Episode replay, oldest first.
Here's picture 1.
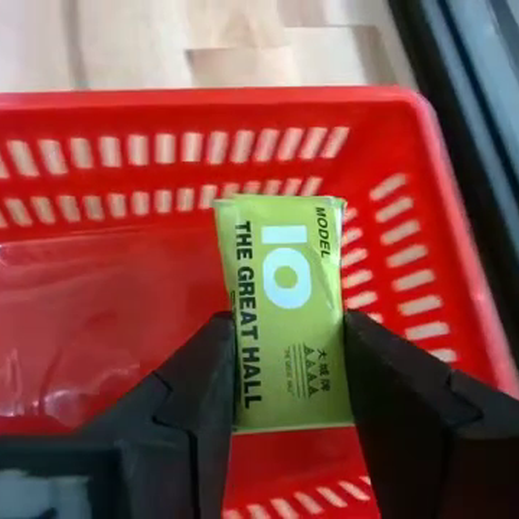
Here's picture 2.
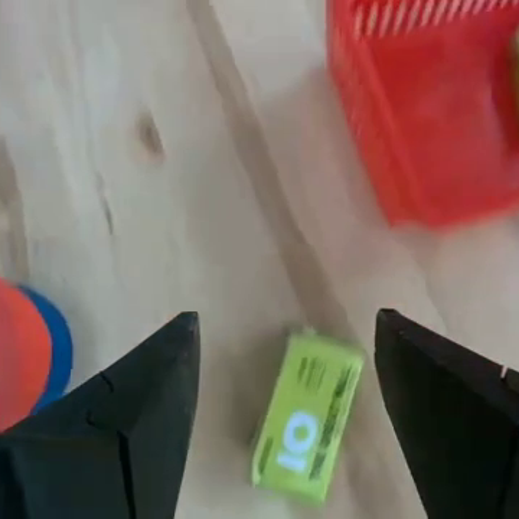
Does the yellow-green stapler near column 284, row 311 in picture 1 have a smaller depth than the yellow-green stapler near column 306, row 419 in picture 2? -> yes
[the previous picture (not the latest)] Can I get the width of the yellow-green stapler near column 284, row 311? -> roughly 2.4 cm
